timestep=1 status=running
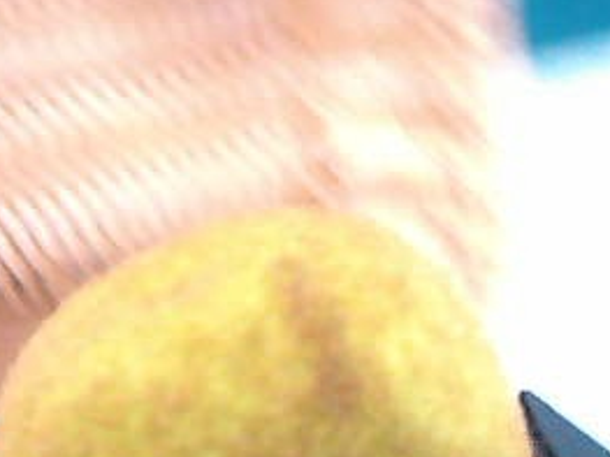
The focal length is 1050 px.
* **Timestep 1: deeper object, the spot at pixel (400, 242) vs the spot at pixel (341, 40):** the spot at pixel (341, 40)
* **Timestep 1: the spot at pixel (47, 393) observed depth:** 3.6 inches
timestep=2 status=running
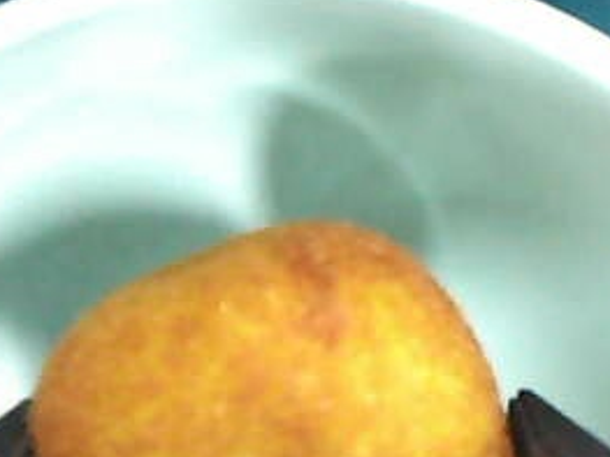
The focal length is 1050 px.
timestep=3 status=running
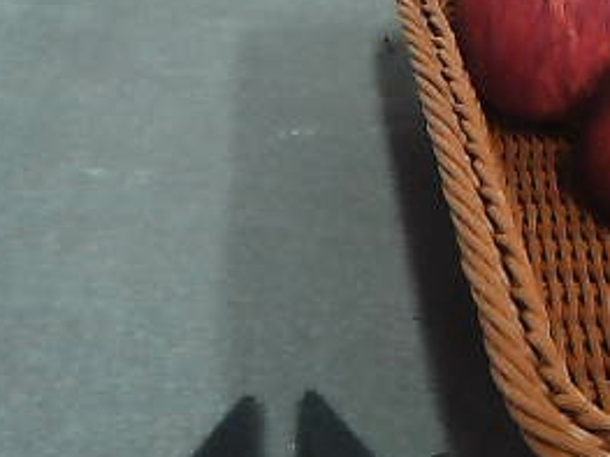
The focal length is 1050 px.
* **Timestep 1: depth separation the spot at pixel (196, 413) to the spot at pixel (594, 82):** 7.3 inches
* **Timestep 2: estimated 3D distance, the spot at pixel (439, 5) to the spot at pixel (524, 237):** 2.1 inches
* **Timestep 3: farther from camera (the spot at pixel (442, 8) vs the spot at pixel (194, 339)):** the spot at pixel (442, 8)
